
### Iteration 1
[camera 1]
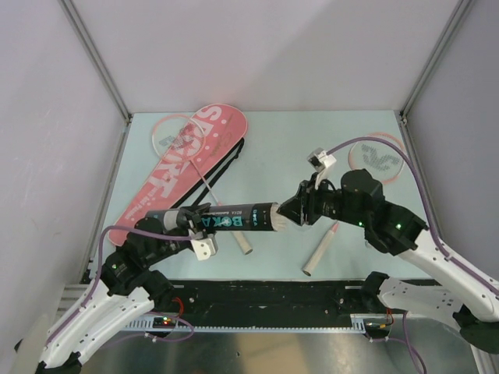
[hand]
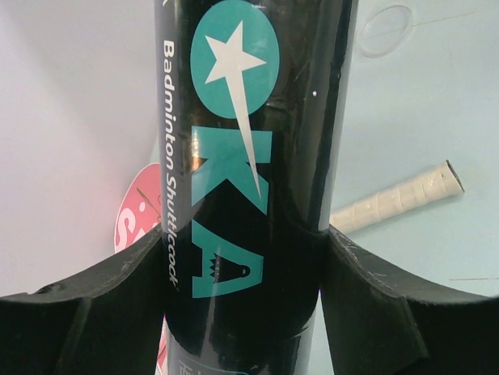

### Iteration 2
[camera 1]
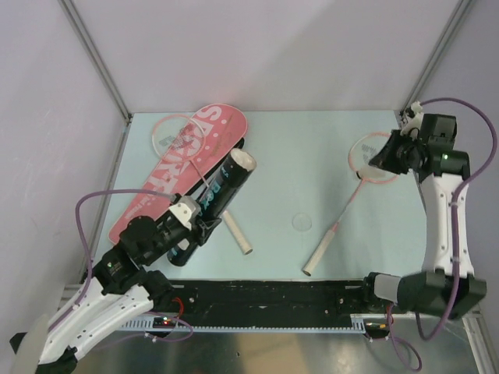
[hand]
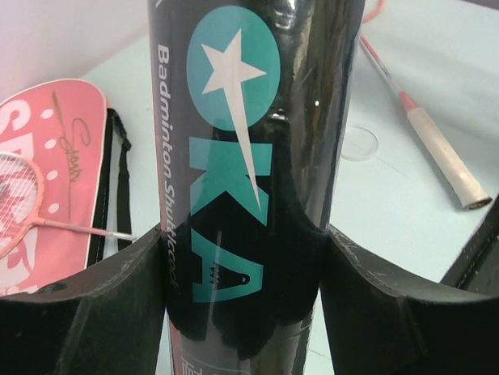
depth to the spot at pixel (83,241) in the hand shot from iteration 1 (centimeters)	66.4
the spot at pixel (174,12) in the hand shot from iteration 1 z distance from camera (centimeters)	8.4
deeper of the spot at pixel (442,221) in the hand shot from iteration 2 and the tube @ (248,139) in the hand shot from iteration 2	spot at pixel (442,221) in the hand shot from iteration 2
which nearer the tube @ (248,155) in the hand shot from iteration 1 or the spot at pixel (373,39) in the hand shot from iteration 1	tube @ (248,155) in the hand shot from iteration 1
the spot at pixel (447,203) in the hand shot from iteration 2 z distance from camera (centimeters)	39.5
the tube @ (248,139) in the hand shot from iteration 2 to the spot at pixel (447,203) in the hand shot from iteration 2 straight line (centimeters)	39.9
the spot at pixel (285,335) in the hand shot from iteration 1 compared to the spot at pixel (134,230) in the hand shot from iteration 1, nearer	spot at pixel (285,335) in the hand shot from iteration 1
